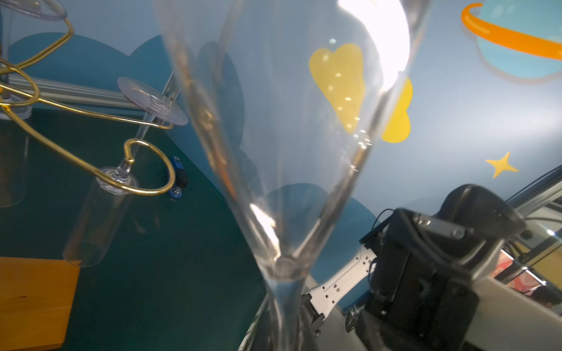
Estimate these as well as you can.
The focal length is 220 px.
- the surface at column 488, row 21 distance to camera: 21.8 in
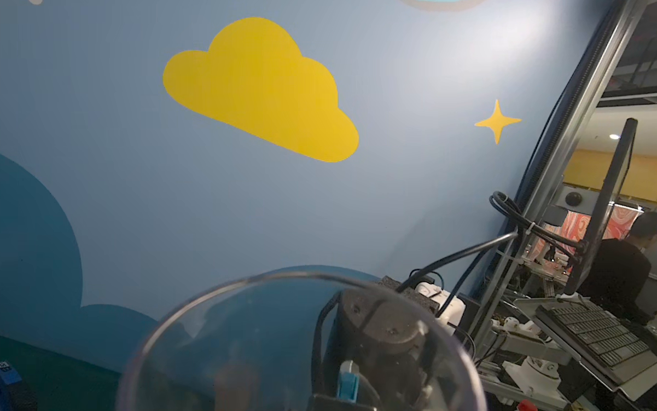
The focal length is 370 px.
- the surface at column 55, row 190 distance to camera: 25.2 in
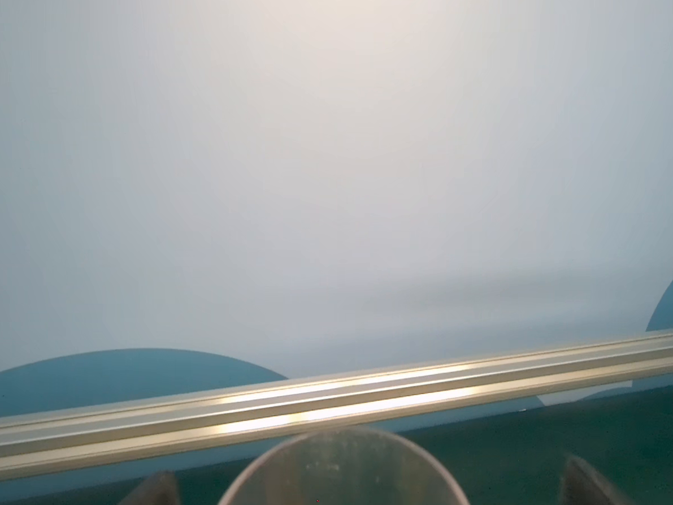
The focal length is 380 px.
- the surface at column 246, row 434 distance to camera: 12.0 in
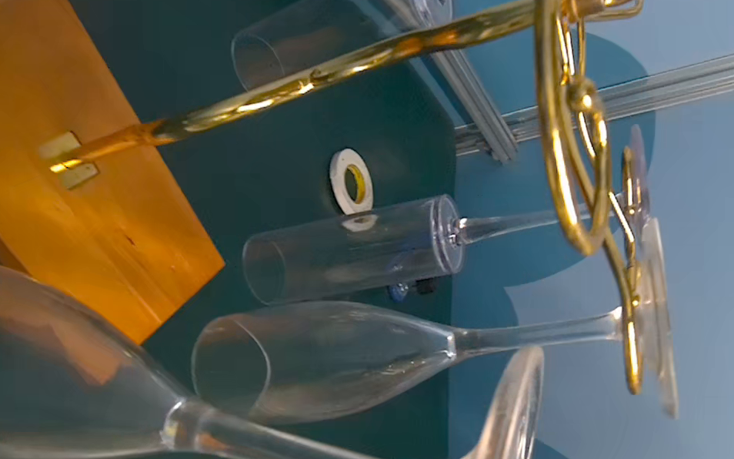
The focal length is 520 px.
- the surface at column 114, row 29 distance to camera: 16.6 in
